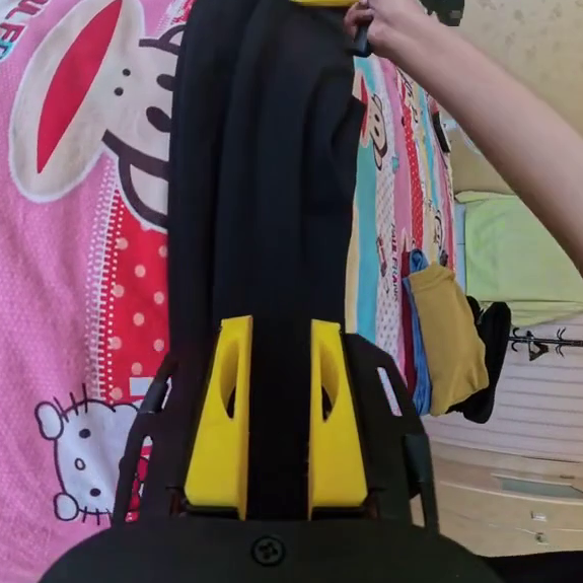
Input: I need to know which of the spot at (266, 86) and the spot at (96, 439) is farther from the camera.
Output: Comparing the spot at (266, 86) with the spot at (96, 439), the object at greater depth is the spot at (266, 86).
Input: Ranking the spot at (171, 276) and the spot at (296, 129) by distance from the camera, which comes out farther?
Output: When the spot at (171, 276) and the spot at (296, 129) are compared by camera distance, the farther is the spot at (296, 129).
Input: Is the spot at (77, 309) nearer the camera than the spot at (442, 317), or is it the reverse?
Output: Of the spot at (77, 309) and the spot at (442, 317), the shallower in depth is the spot at (77, 309).
